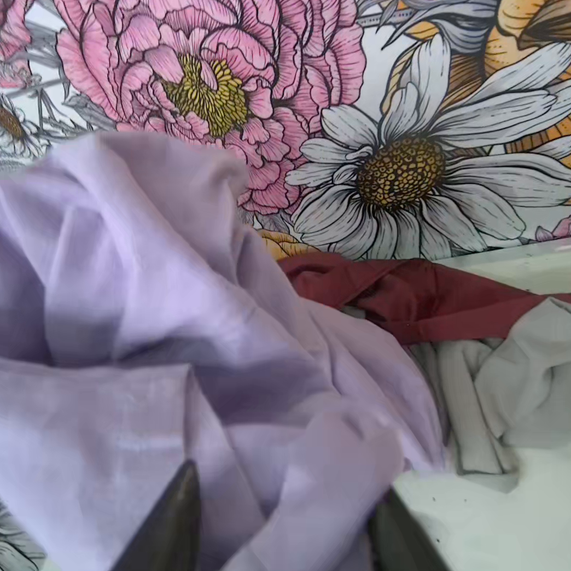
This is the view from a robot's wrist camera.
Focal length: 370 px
Q1. how far from the lilac cloth at pixel (93,326) are the gripper tips right now
[a] 0.097 m [b] 0.152 m [c] 0.062 m [d] 0.238 m
A1. [a] 0.097 m

Q2. how far from the maroon cloth at pixel (432,303) are the gripper tips right now
[a] 0.354 m [b] 0.631 m
A2. [a] 0.354 m

